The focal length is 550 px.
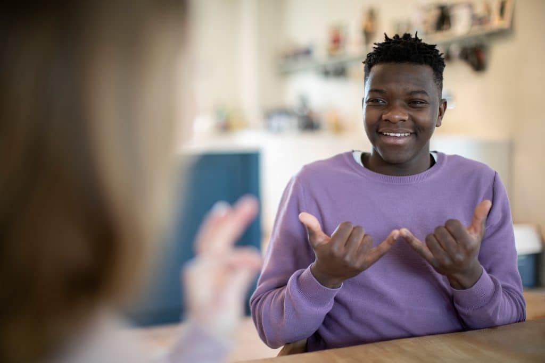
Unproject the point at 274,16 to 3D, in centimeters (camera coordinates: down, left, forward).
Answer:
(-179, -2, 596)

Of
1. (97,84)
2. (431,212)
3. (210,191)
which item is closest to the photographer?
(97,84)

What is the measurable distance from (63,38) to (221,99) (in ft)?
20.5

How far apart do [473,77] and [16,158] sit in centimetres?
311

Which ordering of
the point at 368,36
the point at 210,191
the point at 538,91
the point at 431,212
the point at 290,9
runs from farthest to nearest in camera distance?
the point at 290,9 > the point at 368,36 > the point at 538,91 > the point at 210,191 > the point at 431,212

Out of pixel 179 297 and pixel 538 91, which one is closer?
pixel 179 297

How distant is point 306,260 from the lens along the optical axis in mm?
1153

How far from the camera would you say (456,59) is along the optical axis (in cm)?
323

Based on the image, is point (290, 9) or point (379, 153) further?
point (290, 9)

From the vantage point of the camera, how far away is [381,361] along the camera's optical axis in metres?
0.80

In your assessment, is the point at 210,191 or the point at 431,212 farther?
the point at 210,191

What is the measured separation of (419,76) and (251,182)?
1.69 m

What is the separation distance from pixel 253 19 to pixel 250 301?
17.1 ft

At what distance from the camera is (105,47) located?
0.39 m

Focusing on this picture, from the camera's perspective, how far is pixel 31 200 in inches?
15.5

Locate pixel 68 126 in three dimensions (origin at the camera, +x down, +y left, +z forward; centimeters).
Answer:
(-4, 15, 39)

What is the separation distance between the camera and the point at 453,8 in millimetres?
3154

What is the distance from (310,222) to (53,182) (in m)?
0.56

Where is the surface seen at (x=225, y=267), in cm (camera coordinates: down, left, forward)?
(7, 4, 44)

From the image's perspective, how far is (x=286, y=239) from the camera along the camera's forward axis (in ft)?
3.76

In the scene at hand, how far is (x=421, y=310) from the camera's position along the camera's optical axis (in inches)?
43.0

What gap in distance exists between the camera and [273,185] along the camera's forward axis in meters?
4.60

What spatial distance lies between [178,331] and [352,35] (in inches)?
166
